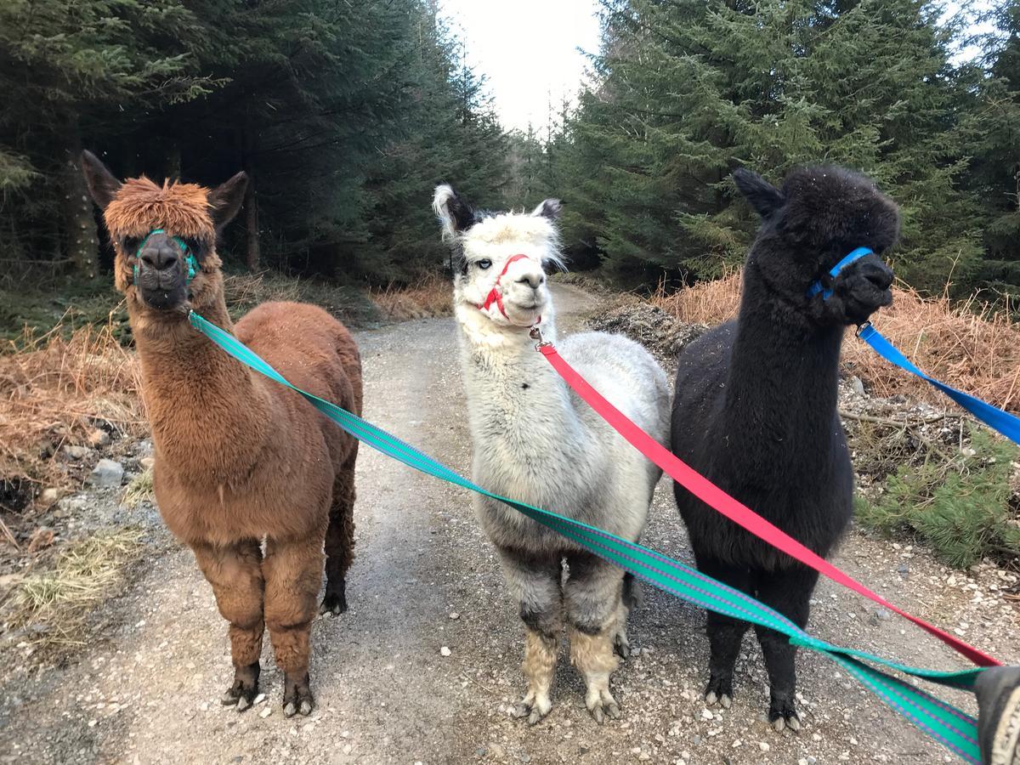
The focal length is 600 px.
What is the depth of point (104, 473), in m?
4.54
